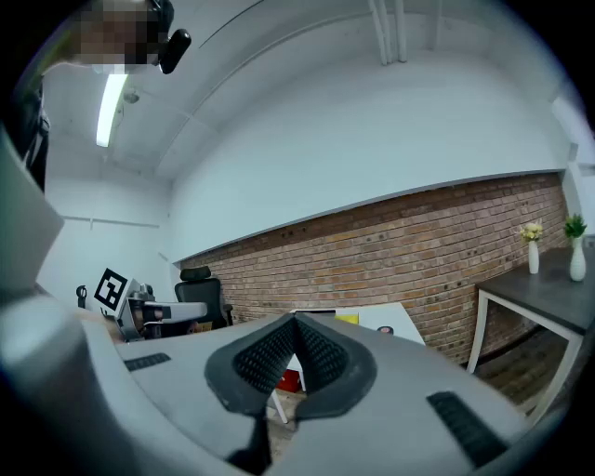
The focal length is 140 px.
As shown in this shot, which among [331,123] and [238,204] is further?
[238,204]

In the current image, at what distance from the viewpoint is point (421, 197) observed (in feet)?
2.38

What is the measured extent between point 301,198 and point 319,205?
0.14m

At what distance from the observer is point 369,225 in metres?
0.88

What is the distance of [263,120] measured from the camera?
115.4 cm

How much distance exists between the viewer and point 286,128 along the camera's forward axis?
40.52 inches

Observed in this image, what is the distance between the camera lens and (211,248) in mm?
1402

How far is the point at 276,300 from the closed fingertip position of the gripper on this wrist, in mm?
1150

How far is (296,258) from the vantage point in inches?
43.06

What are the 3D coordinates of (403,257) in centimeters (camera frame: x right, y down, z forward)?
(66.7, 10.2, 77.1)

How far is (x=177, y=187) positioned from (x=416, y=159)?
3.26 m

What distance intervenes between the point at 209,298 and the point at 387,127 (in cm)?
219.1

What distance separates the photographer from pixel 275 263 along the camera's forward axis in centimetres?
117.3

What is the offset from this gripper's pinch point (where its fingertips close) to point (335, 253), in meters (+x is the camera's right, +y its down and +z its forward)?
(0.267, 0.028, 0.859)

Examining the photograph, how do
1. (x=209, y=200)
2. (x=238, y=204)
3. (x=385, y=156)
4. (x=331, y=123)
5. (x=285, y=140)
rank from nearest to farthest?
(x=385, y=156)
(x=331, y=123)
(x=285, y=140)
(x=238, y=204)
(x=209, y=200)

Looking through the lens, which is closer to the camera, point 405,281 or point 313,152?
point 405,281

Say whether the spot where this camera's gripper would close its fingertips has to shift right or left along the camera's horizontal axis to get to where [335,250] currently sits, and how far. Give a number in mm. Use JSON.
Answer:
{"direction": "right", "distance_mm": 267}

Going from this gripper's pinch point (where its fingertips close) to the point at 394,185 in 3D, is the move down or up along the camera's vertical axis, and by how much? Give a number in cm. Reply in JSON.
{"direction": "up", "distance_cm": 38.3}

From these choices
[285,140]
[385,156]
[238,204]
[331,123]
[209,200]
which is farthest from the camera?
[209,200]

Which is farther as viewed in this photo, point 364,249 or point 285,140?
point 285,140

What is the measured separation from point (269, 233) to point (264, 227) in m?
0.16

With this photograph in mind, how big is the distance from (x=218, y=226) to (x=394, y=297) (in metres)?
1.62

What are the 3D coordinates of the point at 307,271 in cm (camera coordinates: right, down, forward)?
(6.9, 22.8, 104.7)

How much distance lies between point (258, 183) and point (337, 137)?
2.335ft

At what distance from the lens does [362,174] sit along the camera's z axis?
77.8 centimetres

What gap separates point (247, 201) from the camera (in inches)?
45.58

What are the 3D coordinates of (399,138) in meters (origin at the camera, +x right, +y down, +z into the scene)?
(0.653, -0.666, 0.671)
